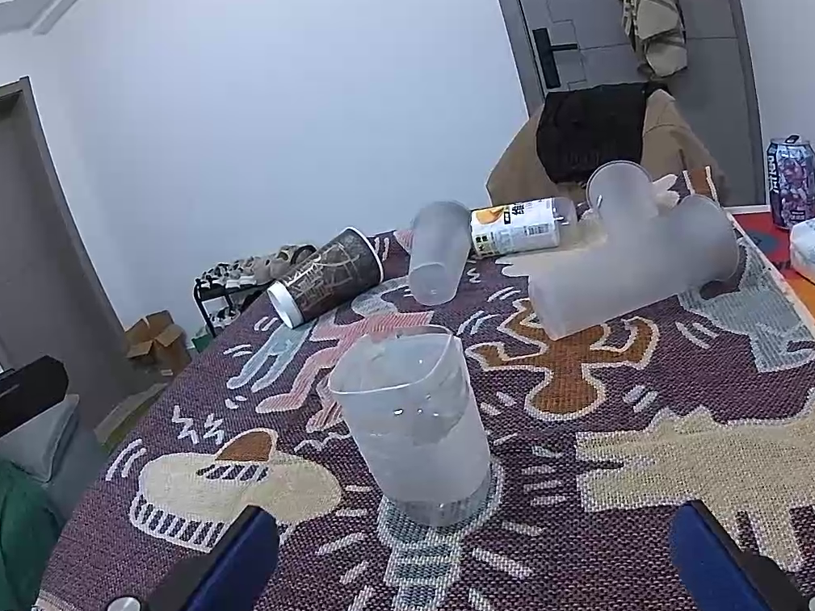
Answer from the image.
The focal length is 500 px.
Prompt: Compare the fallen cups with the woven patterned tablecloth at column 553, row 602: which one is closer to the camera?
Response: woven patterned tablecloth

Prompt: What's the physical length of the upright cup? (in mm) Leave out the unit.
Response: 112

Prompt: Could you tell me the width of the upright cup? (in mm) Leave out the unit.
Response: 65

